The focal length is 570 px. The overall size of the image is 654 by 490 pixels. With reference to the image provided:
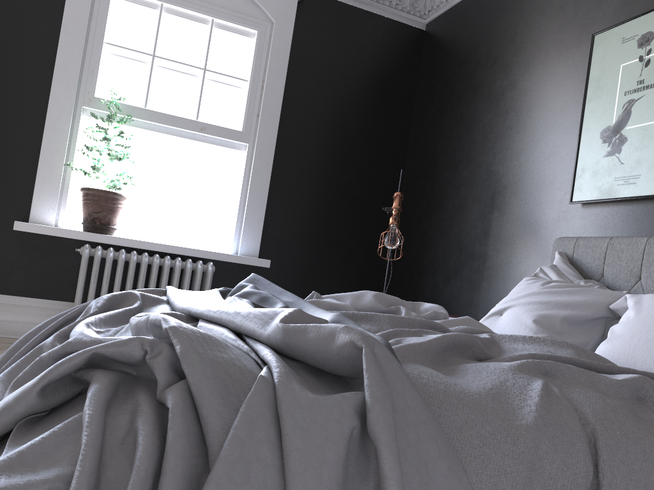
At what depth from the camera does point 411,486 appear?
3.13 ft

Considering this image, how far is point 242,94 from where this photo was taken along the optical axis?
5.01 m

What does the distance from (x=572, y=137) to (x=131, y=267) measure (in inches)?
130

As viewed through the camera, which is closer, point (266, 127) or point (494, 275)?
point (494, 275)

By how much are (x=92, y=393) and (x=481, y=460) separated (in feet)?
2.37

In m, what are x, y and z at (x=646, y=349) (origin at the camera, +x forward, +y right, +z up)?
(2.04, 1.15, -0.34)

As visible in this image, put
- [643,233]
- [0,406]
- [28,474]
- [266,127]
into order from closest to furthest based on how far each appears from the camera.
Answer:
[28,474] → [0,406] → [643,233] → [266,127]

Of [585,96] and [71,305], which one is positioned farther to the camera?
[71,305]

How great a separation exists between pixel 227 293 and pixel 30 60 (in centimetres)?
335

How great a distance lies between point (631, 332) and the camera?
84.1 inches

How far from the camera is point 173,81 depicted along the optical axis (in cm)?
479

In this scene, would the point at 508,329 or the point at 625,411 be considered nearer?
the point at 625,411

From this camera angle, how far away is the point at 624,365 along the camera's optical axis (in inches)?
82.1

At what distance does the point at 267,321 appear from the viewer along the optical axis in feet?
3.93

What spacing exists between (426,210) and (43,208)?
322 cm

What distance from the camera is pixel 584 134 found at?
11.4 ft

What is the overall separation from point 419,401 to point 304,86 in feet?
15.3

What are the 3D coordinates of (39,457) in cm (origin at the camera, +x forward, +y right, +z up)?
(87, -44, -31)

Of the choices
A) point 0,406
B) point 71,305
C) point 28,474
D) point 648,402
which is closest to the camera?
point 28,474

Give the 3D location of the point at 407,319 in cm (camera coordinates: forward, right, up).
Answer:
(214, 31, -24)

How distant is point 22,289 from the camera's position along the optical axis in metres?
4.49

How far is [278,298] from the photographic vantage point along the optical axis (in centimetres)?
218

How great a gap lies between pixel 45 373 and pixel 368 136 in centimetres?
485
